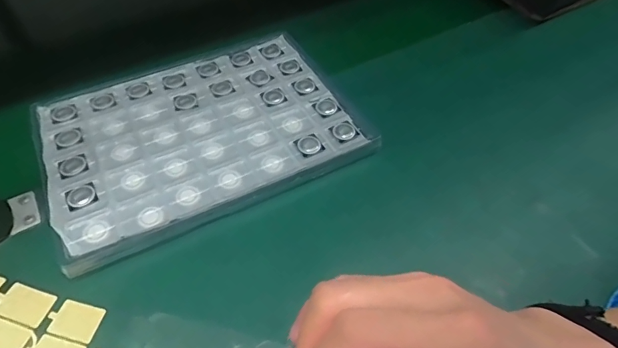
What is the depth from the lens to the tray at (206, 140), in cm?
44.2
